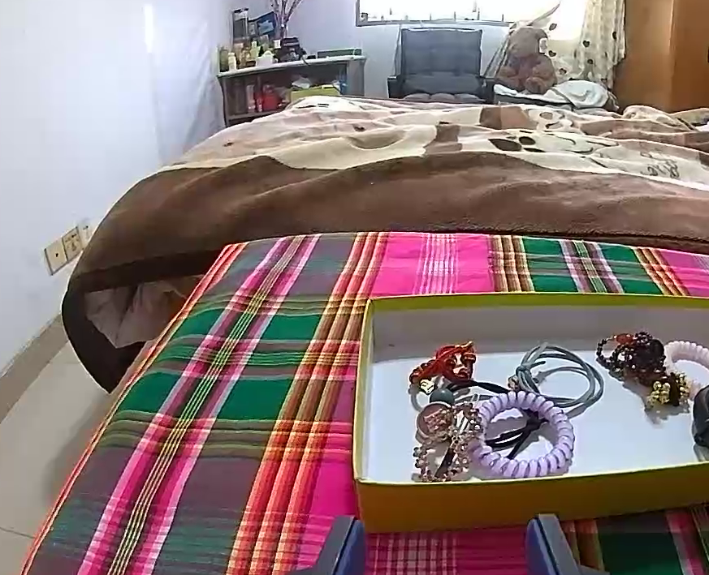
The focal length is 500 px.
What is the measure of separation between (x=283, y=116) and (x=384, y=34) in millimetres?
1783

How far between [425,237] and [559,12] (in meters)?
2.745

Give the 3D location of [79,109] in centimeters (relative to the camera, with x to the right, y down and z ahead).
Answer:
(-99.7, -68.3, 152.6)

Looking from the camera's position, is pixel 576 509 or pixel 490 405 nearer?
pixel 576 509

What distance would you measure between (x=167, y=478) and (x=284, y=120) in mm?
1186

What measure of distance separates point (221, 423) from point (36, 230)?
4.891 feet

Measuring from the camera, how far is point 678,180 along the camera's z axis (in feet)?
3.218

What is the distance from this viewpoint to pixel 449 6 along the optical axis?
2.661 metres

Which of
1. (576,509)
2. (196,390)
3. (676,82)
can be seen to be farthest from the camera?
(676,82)

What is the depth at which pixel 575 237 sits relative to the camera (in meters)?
0.730

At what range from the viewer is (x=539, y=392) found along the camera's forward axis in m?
0.257

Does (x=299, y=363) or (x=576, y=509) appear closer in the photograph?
(x=576, y=509)

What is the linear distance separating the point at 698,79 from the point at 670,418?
2331 millimetres

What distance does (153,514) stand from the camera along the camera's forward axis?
8.30 inches

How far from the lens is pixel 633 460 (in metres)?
0.208

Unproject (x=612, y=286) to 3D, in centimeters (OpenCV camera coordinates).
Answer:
(21.0, -0.8, 37.4)

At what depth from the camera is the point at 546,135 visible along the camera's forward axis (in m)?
1.156

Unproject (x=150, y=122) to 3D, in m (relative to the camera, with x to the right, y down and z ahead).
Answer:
(-0.900, -0.752, 1.977)

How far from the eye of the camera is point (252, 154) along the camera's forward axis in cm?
95.0

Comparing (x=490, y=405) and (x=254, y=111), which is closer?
(x=490, y=405)

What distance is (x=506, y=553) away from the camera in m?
0.175

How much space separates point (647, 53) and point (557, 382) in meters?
2.567

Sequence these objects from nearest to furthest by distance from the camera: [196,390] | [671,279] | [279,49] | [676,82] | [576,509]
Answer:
1. [576,509]
2. [196,390]
3. [671,279]
4. [676,82]
5. [279,49]
